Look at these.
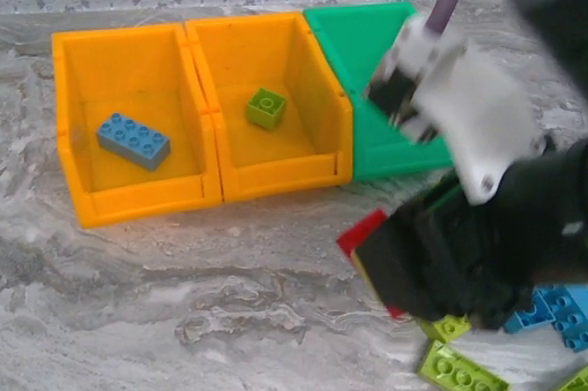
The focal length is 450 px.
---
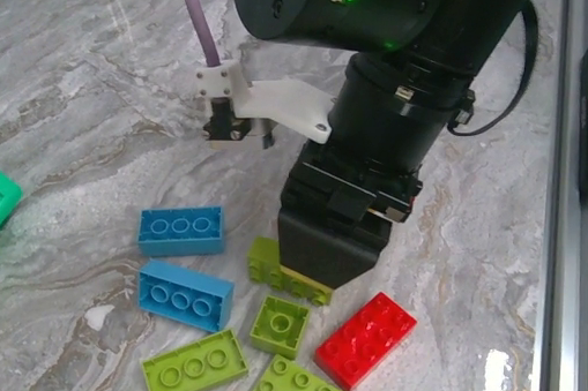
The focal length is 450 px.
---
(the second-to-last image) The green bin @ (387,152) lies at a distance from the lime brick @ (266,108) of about 13.0 cm.
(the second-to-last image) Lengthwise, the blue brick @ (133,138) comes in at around 6.8 cm.
